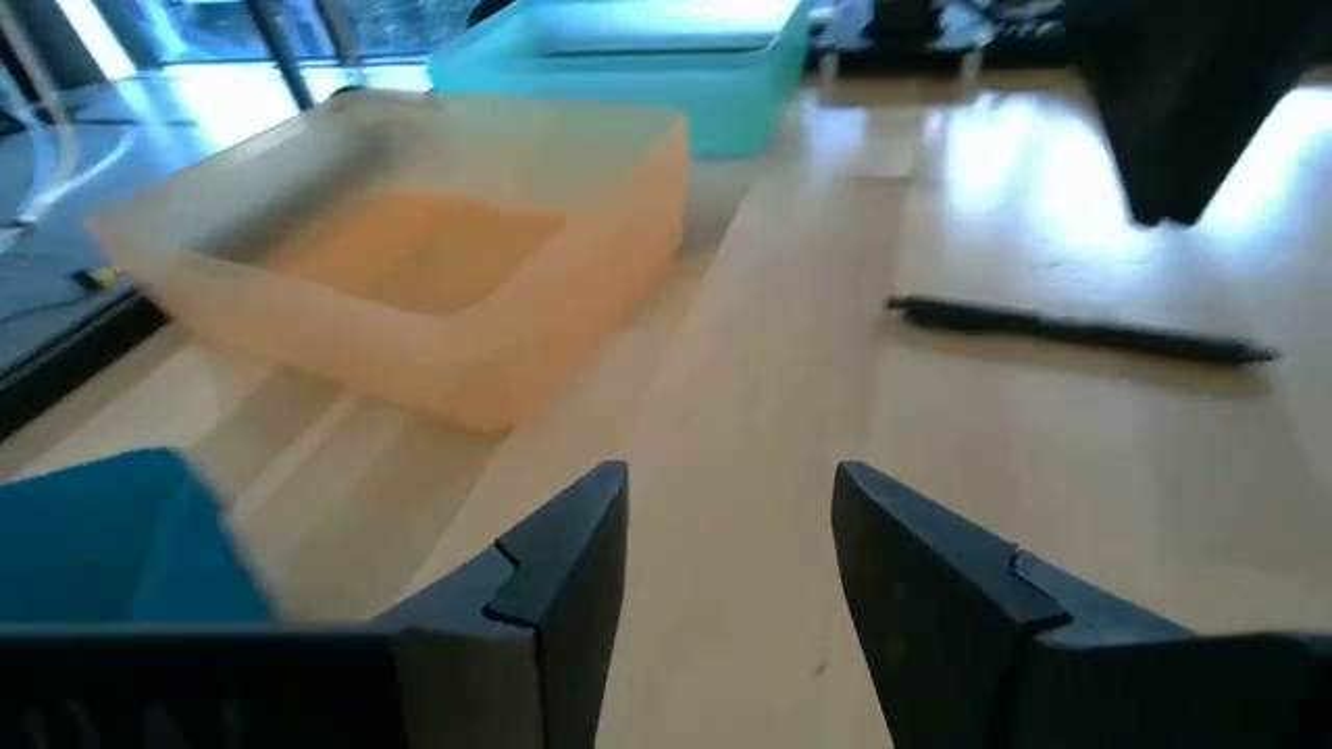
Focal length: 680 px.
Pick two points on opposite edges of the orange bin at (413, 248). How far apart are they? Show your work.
Actual size ≈ 27.5 cm
Opposite edges: (101, 238), (660, 274)
Size in the image = √((660 - 101)² + (274 - 238)²) = 560 px
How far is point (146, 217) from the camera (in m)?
0.352
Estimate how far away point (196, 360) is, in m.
0.354
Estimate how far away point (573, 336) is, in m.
0.299
